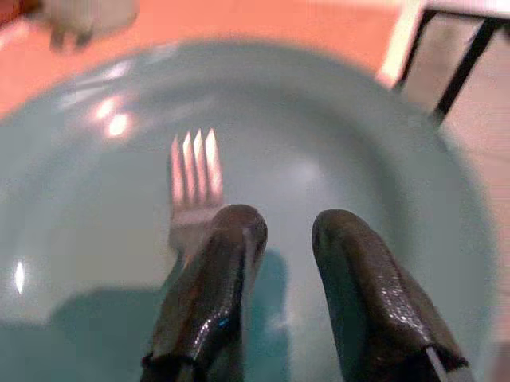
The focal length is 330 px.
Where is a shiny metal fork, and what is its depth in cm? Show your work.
Location: (195, 179)
Edge pixels: (171, 197), (222, 196)
Apparent size = √((222 − 171)² + (197 − 196)²) = 51 px
True size ≈ 2.5 cm
Distance from the camera = focal length × true size ÷ apparent size = 330 × 2.5 ÷ 51 = 16.2 cm
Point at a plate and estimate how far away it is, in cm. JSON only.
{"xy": [314, 138], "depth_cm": 16.0}
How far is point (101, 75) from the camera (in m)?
0.180
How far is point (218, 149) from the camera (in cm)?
16.7
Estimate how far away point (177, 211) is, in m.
0.150
